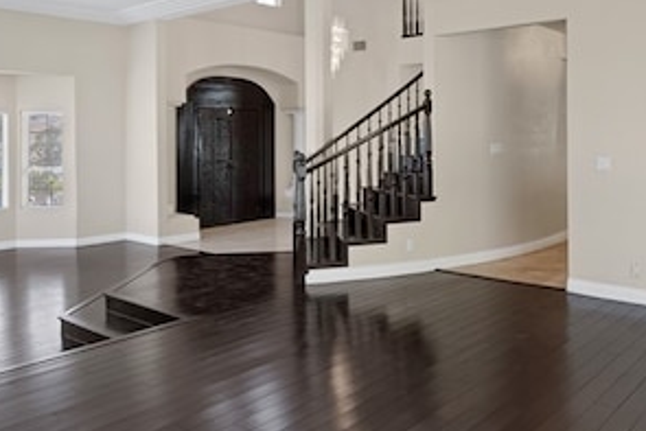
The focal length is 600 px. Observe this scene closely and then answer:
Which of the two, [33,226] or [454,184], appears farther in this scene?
[33,226]

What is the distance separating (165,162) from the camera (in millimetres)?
9649

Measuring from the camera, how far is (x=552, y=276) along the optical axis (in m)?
5.91

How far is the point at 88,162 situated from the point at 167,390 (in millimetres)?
6787

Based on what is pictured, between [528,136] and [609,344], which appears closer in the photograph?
[609,344]

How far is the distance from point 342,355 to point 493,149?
352 cm

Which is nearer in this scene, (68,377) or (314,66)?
(68,377)

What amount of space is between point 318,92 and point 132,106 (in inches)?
170

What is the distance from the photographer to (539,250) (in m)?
7.27

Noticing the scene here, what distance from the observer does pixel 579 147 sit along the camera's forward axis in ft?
16.4

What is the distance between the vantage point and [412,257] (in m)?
6.40

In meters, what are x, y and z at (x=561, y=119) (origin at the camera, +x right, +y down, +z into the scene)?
(3.35, -1.35, 7.82)

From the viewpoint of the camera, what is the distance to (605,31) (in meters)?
4.64

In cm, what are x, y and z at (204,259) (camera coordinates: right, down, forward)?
(-137, 48, 799)

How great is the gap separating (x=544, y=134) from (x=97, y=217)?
677 cm

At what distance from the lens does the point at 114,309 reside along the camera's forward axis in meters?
6.17

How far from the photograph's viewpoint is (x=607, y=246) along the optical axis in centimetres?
490

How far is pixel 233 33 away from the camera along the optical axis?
10.1 meters

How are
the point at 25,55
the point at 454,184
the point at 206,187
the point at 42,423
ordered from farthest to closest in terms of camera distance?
the point at 206,187, the point at 25,55, the point at 454,184, the point at 42,423

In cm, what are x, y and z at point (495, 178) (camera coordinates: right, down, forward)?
(203, -44, 670)

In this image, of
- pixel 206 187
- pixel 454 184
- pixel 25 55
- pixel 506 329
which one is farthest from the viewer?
pixel 206 187

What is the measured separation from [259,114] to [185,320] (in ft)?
23.4

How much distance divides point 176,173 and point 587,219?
7410 millimetres
